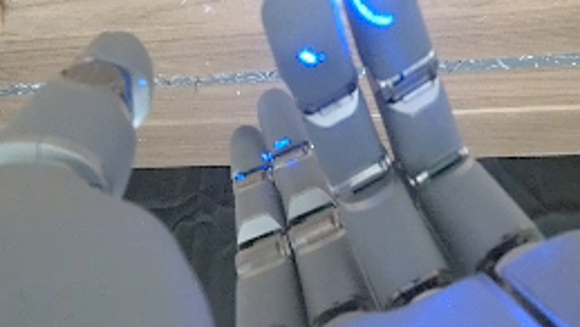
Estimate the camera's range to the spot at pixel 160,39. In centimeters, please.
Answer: Roughly 32 centimeters.
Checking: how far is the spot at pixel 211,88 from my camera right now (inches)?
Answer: The depth is 16 inches.
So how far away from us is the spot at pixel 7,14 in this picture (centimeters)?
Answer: 30 centimeters, roughly.
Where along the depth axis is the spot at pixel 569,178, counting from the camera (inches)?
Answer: Looks like 22 inches.
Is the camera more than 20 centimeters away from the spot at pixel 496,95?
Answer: Yes
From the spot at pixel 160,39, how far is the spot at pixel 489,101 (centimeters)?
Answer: I'd say 26 centimeters.
